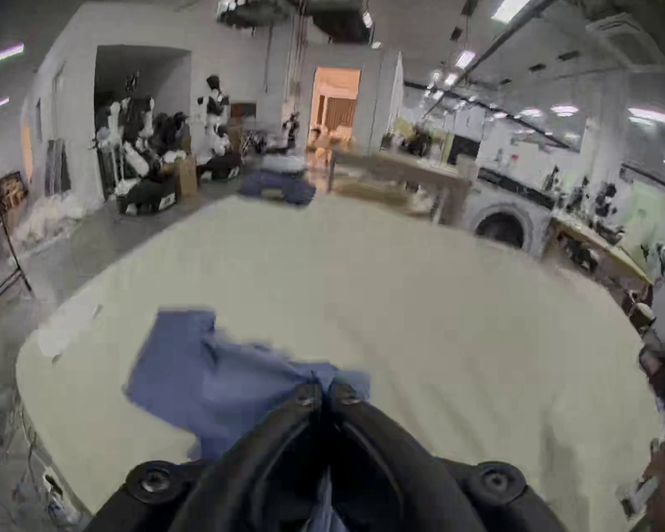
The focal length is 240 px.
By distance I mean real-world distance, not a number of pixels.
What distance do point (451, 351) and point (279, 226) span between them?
529 mm

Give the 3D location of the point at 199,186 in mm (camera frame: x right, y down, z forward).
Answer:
(-1771, -1088, 2819)

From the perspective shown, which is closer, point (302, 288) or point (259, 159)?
point (302, 288)

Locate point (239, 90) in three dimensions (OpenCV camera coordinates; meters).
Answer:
(-1.984, -3.897, 4.141)

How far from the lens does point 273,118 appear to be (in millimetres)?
4931

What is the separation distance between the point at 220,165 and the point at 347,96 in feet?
14.067

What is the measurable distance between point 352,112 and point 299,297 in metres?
6.490

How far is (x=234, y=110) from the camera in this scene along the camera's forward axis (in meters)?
3.881

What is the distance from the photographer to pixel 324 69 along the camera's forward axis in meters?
4.876

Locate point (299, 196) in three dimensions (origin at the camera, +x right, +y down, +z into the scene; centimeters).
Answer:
(-11.5, -25.0, 83.7)

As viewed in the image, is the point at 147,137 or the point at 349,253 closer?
the point at 349,253

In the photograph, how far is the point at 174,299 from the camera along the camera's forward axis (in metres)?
0.371

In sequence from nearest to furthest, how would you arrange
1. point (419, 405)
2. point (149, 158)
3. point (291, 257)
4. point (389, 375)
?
point (419, 405) → point (389, 375) → point (291, 257) → point (149, 158)

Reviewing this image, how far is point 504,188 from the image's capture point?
3.569ft

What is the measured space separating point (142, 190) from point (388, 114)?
213.80 inches

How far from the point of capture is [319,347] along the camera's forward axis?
0.346m

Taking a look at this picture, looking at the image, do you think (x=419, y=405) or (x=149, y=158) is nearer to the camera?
(x=419, y=405)

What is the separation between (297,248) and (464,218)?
1.119 metres

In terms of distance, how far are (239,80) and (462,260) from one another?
227.21 inches

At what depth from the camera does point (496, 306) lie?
49.4 cm

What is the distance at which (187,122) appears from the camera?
8.566 ft

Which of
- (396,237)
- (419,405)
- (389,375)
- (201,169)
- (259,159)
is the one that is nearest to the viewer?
(419,405)

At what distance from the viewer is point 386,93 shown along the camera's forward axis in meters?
4.767
